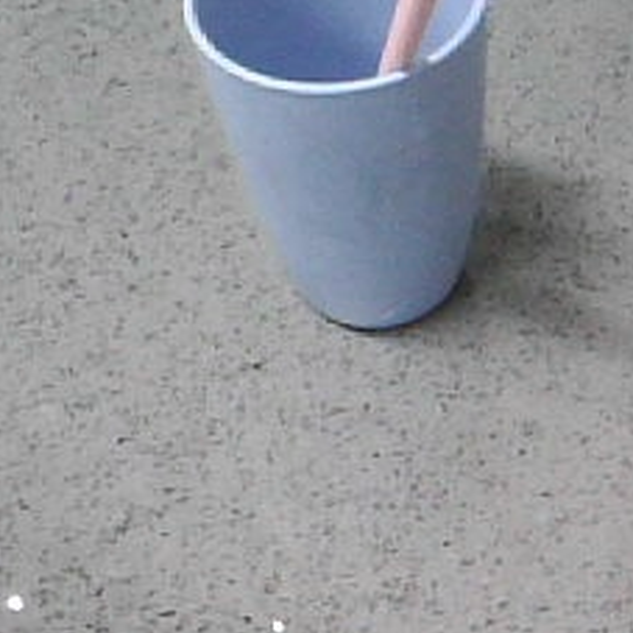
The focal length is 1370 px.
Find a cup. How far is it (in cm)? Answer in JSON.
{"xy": [363, 163], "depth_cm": 35.5}
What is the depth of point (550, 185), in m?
0.465
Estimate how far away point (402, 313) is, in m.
0.421
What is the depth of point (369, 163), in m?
0.356
